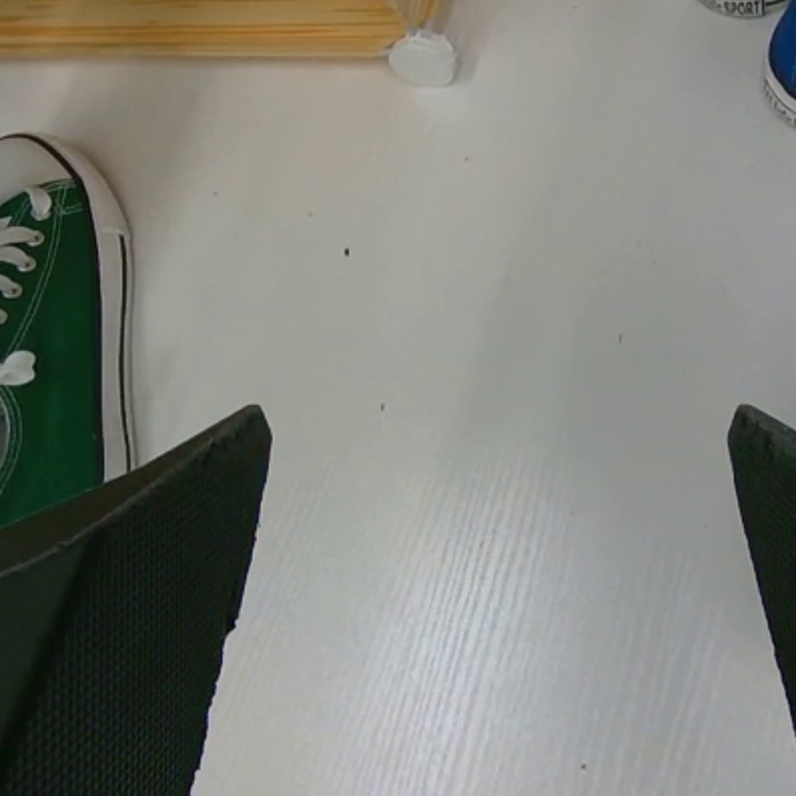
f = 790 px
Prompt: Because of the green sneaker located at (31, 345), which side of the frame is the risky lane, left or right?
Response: Left

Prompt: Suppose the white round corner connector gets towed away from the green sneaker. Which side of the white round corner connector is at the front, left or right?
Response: Right

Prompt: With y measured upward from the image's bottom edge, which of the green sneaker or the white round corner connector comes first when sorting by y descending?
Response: The white round corner connector

